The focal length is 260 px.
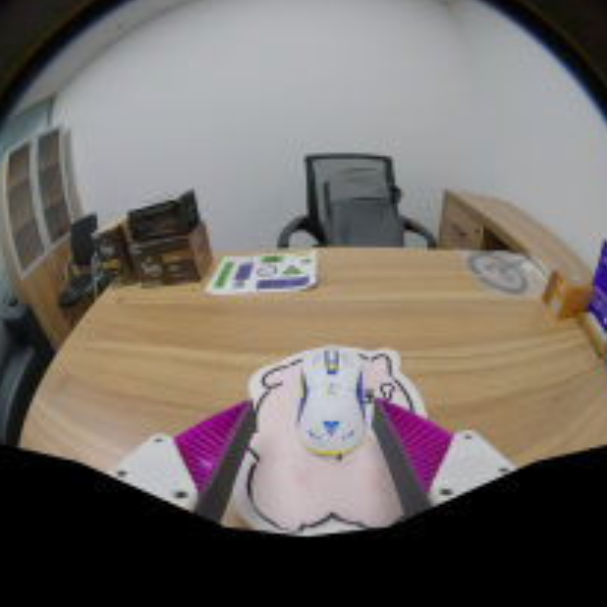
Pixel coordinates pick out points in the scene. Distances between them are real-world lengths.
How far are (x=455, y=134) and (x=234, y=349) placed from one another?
179.4 cm

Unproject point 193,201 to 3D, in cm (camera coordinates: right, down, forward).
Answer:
(-21.7, -19.9, 44.5)

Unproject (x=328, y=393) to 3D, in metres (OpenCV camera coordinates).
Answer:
(0.022, 0.081, 0.222)

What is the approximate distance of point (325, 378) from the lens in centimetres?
23.4

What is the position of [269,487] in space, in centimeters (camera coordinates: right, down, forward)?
(-3.0, 16.0, 18.0)

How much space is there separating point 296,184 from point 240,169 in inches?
15.31

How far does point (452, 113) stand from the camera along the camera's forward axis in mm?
1081

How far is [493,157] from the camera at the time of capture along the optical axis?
1.184 m

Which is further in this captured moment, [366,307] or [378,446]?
[366,307]

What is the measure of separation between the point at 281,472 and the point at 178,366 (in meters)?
0.201

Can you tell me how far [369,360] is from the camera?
296 millimetres

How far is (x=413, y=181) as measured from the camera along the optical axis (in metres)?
1.434

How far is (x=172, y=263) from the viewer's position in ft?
1.507

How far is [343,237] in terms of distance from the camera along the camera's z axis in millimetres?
1054

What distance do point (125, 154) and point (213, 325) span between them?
6.664ft

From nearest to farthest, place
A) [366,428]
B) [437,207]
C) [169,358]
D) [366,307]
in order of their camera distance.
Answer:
[366,428]
[169,358]
[366,307]
[437,207]

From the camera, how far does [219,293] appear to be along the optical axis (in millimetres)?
445

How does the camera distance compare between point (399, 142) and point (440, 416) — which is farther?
point (399, 142)

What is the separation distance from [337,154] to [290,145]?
0.432 meters

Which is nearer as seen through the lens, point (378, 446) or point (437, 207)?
point (378, 446)

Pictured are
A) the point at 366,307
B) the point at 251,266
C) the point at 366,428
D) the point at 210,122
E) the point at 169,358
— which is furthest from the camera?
the point at 210,122

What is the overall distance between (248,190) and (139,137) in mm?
1040

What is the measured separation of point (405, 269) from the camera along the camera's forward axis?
46.7 centimetres
